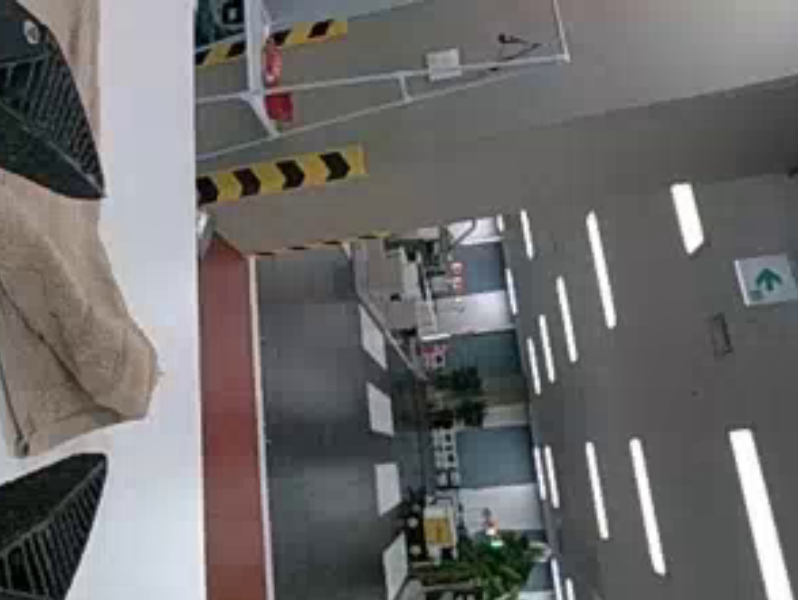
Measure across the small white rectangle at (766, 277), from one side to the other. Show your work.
Physical size ≈ 21.9 cm
Edges: (764, 256), (770, 301)
Apparent size = √((770 − 764)² + (301 − 256)²) = 45 px
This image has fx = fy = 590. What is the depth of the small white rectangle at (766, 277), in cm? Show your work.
Distance = focal length × physical size / apparent size = 590 × 21.9 / 45 = 287.1 cm
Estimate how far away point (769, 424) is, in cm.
323.5
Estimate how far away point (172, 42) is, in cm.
67.9
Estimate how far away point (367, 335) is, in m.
7.421
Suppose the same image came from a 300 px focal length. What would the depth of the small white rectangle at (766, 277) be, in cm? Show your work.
Distance = focal length × physical size / apparent size = 300 × 21.9 / 45 = 146.0 cm
